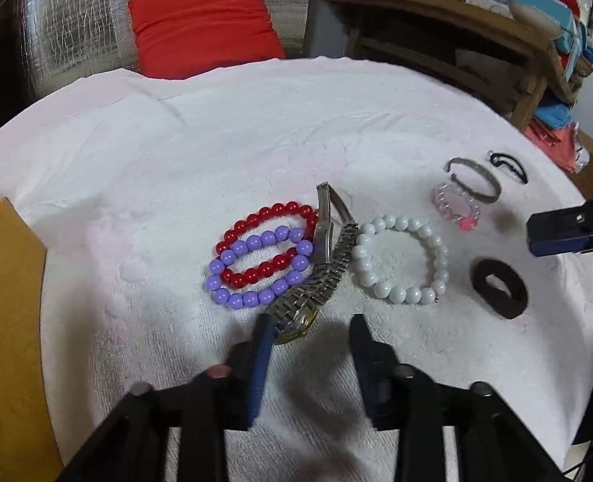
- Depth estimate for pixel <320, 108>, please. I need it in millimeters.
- 291 mm.
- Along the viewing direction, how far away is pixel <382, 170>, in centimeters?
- 21 cm.
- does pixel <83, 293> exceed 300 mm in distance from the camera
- No.
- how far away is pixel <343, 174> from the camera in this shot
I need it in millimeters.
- 205 mm.
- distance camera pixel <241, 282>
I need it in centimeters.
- 15 cm.
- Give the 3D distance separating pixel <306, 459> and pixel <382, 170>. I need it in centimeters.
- 21 cm.
